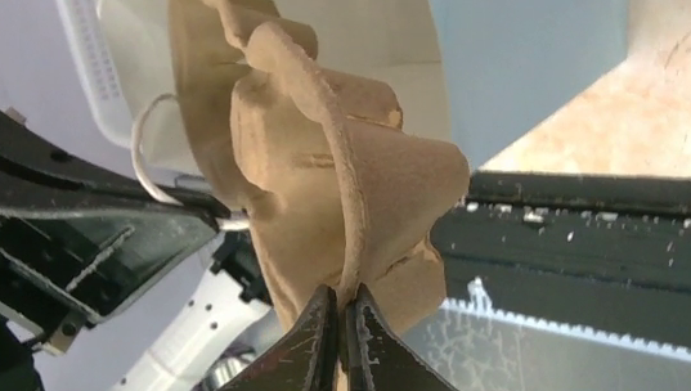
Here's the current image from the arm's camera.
**Does the spot at 682,156 appear deeper in the image than the spot at 117,335? (Y/N)**
N

**Does the spot at 1,277 appear deeper in the image than the spot at 677,40? (Y/N)**
N

**Does the spot at 644,284 appear deeper in the image than the spot at 196,333? (Y/N)**
N

**Report the depth value at the spot at 505,359. Report lengths in centimetres. Just the number.**
57.7

**Checking: how far is the spot at 682,156 from the spot at 505,359? Report lengths in centimetres. Just the number.**
28.0

